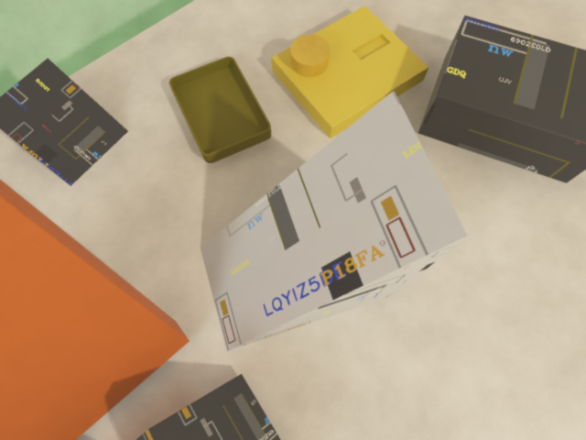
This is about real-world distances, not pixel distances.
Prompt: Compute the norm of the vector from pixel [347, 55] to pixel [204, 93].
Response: 6 inches

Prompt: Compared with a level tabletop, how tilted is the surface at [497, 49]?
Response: 0°

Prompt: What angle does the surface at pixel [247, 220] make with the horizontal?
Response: 46°

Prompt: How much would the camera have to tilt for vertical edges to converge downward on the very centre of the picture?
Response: 21°

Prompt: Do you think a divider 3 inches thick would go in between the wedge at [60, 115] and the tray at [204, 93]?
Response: nope

